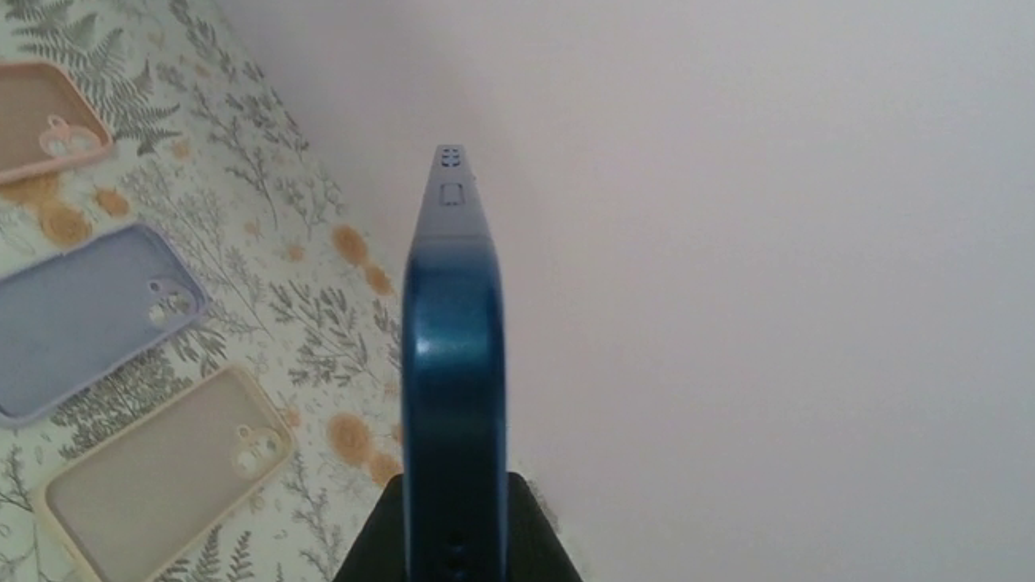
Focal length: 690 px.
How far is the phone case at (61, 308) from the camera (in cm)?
40.0
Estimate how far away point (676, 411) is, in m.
0.563
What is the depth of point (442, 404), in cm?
6.2
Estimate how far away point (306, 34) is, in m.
0.601
